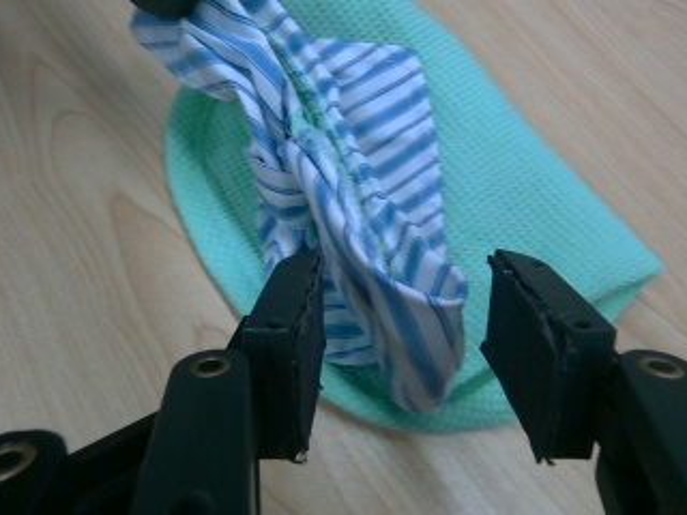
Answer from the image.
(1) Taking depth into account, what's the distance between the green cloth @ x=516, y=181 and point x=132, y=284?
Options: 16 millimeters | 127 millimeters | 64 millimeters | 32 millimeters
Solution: 127 millimeters
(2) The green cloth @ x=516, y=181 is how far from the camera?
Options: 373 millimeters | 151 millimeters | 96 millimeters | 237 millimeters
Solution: 151 millimeters
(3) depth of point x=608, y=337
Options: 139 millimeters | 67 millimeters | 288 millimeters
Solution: 67 millimeters
